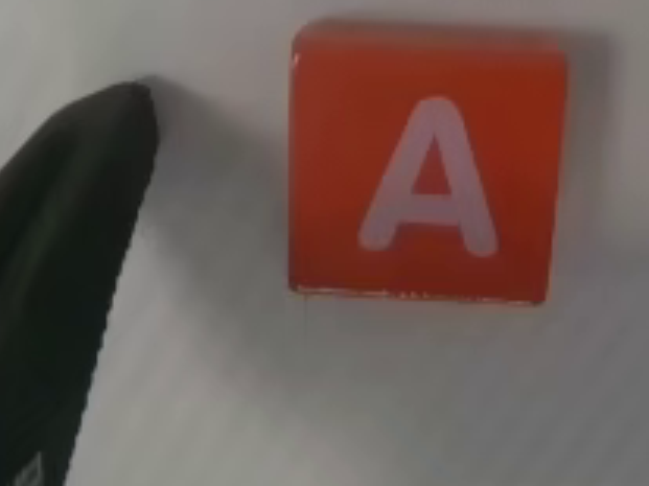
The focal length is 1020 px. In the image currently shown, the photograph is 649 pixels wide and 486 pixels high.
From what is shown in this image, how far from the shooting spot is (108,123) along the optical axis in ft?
0.38

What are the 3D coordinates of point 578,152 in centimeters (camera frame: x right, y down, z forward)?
(3.2, -1.1, 12.5)

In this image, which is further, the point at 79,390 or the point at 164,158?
the point at 164,158

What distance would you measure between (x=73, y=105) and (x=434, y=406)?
61 millimetres

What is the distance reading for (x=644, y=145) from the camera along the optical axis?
0.405ft

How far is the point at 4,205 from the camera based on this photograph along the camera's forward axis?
10.4 centimetres

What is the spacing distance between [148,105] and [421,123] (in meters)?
0.04

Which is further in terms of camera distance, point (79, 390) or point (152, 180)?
point (152, 180)

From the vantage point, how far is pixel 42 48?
127 millimetres

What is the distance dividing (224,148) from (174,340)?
2.7cm

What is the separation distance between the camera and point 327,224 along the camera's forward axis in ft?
0.38

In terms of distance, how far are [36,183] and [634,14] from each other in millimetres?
70

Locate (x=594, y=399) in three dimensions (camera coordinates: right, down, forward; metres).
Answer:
(0.037, 0.021, 0.136)

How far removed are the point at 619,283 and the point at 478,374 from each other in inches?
0.89

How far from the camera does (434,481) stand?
0.469ft

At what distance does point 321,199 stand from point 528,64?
1.07 inches

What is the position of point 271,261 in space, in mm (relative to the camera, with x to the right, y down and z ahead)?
(-6, 2, 134)

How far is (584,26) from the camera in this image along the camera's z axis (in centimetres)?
11.9

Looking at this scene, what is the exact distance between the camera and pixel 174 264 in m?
0.14

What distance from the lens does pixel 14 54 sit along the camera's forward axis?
128 mm
